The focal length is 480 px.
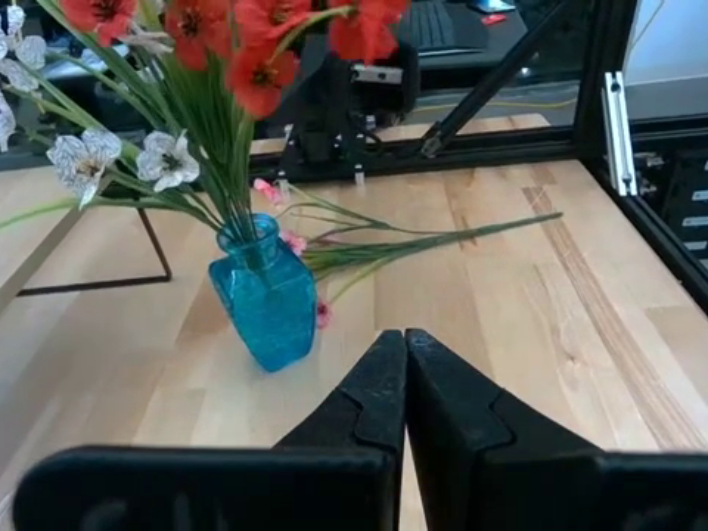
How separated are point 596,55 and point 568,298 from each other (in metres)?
0.33

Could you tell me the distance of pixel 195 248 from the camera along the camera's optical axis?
58.5 centimetres

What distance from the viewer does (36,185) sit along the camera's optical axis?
0.41 m

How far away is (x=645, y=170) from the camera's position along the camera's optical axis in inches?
26.78

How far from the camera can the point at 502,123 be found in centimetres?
76.2

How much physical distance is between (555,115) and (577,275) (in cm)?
38.9

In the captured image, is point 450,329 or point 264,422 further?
point 450,329

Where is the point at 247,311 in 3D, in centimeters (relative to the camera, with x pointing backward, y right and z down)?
(-35.7, -8.1, 3.5)

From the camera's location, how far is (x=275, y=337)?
0.38 meters

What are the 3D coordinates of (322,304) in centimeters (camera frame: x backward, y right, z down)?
(-46.9, -3.2, 3.8)

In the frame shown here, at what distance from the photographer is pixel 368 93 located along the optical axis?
0.38 m

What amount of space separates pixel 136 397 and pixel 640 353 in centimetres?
41.9

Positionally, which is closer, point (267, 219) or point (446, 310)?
point (267, 219)

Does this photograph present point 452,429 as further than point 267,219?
No

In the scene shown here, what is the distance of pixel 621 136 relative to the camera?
585 mm

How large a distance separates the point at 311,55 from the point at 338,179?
0.34m

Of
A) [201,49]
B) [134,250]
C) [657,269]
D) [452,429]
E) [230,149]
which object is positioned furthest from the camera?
[134,250]

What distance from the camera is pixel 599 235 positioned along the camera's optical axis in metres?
0.52

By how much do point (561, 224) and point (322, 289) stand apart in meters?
0.28

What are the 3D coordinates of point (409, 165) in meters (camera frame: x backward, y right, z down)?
(-0.678, 0.077, -0.140)

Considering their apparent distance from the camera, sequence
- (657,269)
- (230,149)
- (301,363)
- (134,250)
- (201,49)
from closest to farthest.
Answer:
(201,49) < (230,149) < (301,363) < (657,269) < (134,250)

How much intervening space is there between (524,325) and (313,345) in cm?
18.8

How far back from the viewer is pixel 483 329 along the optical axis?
42.5 cm
